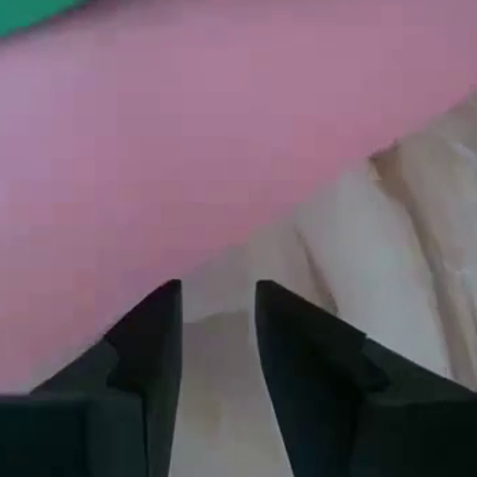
- How long is a straight line from the fingertips to the salmon sheet at (156, 162) (millimetres)? Roughly is fine. Just the number.
= 46
